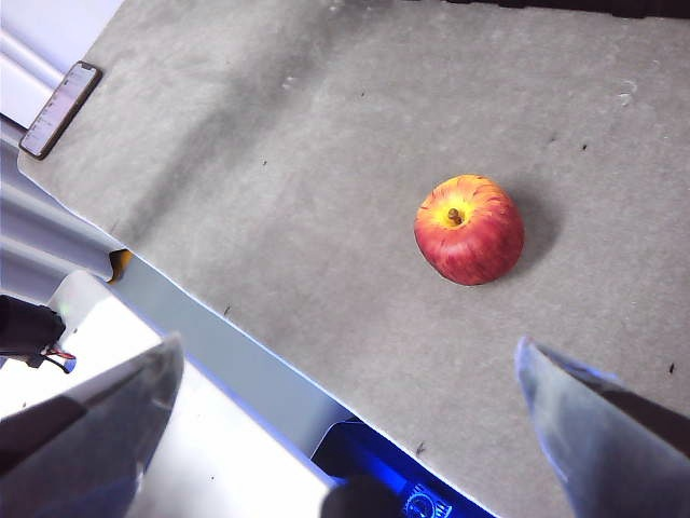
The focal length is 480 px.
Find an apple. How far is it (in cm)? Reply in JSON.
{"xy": [469, 230], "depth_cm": 30.9}
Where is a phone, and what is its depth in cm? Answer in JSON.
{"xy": [63, 107], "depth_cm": 73.3}
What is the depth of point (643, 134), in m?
0.35
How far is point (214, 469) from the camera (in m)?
0.39
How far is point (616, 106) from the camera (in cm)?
36.6
